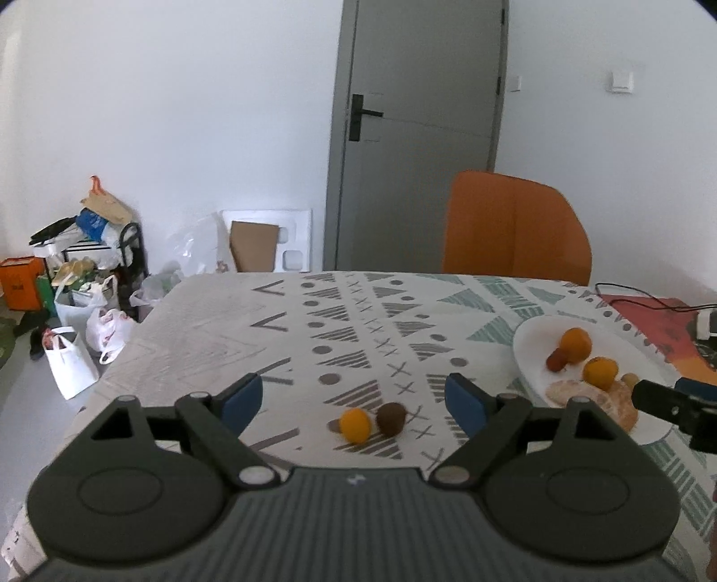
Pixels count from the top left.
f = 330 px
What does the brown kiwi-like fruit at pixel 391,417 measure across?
The brown kiwi-like fruit at pixel 391,417: about 0.023m.
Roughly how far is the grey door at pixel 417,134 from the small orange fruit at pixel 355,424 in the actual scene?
Somewhere around 1.601m.
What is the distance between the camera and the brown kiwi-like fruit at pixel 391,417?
The depth is 0.237m.
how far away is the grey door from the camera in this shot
It's roughly 1.507m from the lens.
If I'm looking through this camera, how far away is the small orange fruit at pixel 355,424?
I'd say 0.229m.
